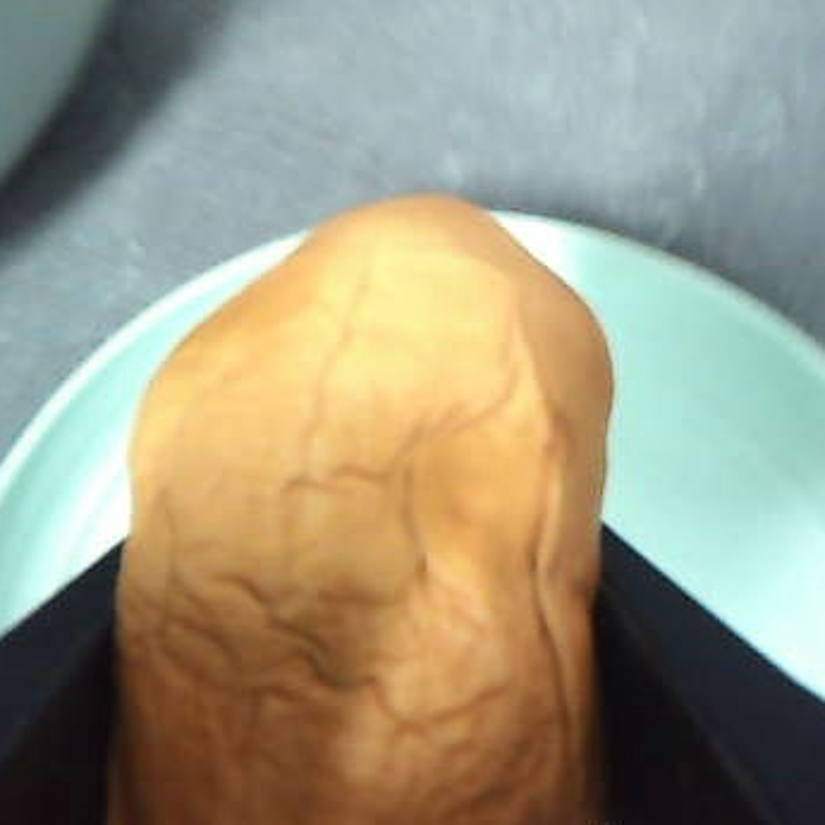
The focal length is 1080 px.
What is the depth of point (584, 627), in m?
0.096
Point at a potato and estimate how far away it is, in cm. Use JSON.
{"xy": [362, 572], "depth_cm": 8.6}
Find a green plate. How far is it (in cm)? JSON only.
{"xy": [771, 484], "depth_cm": 21.2}
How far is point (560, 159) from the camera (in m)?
0.244
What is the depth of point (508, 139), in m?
0.248
